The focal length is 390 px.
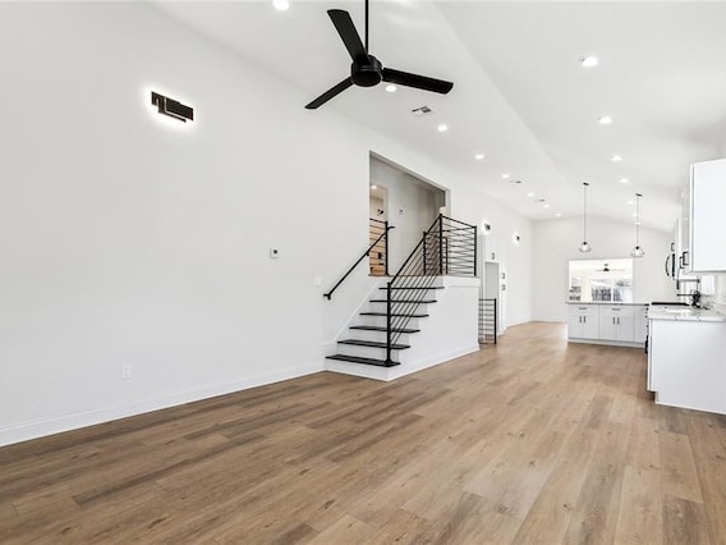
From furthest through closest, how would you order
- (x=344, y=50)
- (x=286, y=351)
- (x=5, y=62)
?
(x=286, y=351) → (x=344, y=50) → (x=5, y=62)

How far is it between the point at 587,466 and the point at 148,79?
482 centimetres

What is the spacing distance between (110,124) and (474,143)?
550 centimetres

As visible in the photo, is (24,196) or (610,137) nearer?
(24,196)

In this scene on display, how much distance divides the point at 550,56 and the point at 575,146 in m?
2.80

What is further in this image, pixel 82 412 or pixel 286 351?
pixel 286 351

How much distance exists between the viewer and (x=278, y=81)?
4963mm

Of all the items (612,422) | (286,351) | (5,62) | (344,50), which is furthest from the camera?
(286,351)

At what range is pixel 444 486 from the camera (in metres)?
2.35

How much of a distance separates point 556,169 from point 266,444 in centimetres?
777

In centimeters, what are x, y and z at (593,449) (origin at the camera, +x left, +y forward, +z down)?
(-169, 293, 130)

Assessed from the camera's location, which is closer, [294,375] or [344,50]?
[344,50]

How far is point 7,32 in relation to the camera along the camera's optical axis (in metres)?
2.91

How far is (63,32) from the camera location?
10.4 feet

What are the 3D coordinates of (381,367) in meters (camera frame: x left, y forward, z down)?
(-0.23, 4.98, 1.20)

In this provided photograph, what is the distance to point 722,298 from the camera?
186 inches

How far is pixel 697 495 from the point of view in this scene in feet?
7.52

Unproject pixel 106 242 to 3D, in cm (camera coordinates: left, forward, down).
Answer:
(224, 341, -26)

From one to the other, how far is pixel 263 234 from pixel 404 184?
5103mm

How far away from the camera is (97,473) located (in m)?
2.48

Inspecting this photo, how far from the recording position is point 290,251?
5.14m

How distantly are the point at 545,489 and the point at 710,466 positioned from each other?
4.26ft

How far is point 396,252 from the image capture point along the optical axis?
8889 mm
